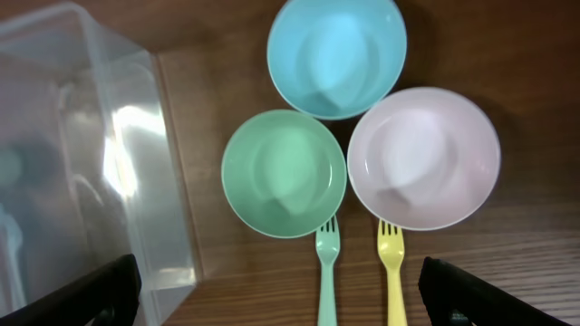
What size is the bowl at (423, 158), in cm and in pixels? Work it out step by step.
Actual size: about 12.0 cm
Edge pixels: (423, 88), (423, 229)
Size in pixels = 229 - 88 = 141 px
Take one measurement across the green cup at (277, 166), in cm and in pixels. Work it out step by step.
Actual size: about 12.4 cm
Edge pixels: (239, 128), (328, 218)
Size in pixels = sqrt((328 - 239)^2 + (218 - 128)^2) = 127 px
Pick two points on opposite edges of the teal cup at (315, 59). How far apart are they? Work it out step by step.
Actual size: about 12.0 cm
Edge pixels: (267, 59), (403, 59)
Size in pixels = 403 - 267 = 136 px
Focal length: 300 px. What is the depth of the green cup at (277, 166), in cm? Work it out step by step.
Distance from the camera = focal length * actual size / size in pixels = 300 * 12.4 / 127 = 29.3 cm
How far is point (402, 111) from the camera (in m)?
0.283
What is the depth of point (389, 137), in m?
0.294
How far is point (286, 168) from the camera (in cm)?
32.2
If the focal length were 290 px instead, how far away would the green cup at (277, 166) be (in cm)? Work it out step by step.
Distance from the camera = focal length * actual size / size in pixels = 290 * 12.4 / 127 = 28.3 cm
